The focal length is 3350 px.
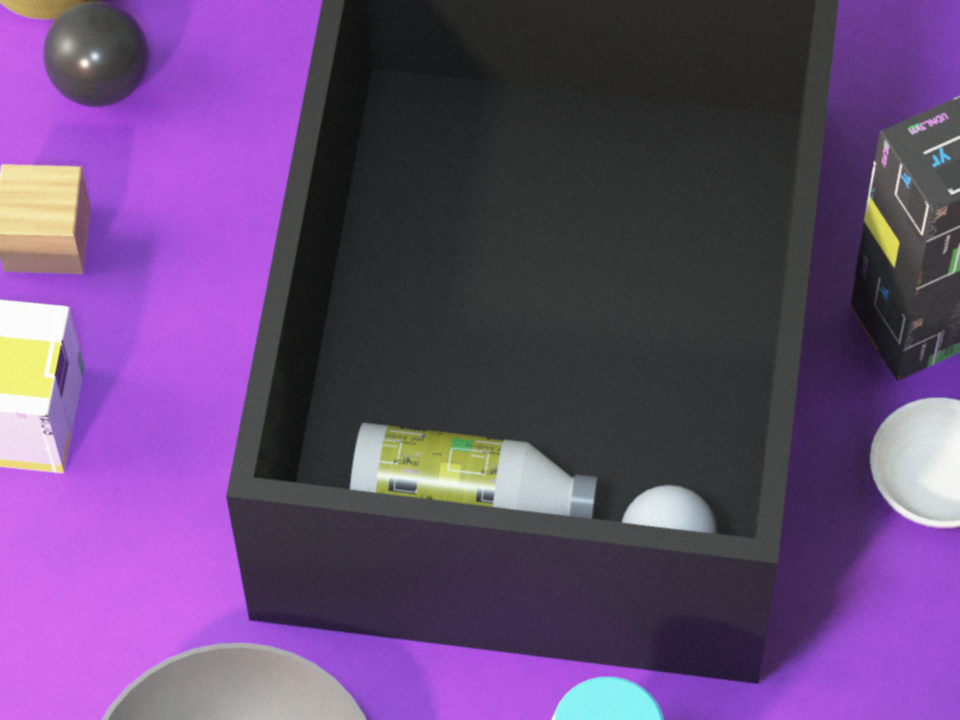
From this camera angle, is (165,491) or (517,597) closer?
(517,597)

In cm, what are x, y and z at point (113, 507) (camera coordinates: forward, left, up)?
(200.1, 21.9, -8.8)

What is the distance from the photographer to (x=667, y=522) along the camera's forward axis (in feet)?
6.32

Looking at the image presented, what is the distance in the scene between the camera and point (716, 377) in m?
2.03

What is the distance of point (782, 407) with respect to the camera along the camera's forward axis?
183.6 cm

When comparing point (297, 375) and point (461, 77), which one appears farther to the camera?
point (461, 77)

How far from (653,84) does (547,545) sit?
0.41m

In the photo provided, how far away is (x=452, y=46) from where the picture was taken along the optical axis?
2.10m

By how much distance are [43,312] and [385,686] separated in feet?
0.98

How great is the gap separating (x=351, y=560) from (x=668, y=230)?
34.4cm

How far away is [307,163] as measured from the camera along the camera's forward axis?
6.276ft

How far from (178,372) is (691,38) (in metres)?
0.38

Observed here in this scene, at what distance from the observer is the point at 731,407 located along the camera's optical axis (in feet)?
6.64

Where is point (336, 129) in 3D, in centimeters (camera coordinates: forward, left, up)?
(199.9, 8.6, 13.8)

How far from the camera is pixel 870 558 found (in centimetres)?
197.9

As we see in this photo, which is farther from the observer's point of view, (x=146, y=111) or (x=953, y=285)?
(x=146, y=111)

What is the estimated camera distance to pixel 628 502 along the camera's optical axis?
199.5cm
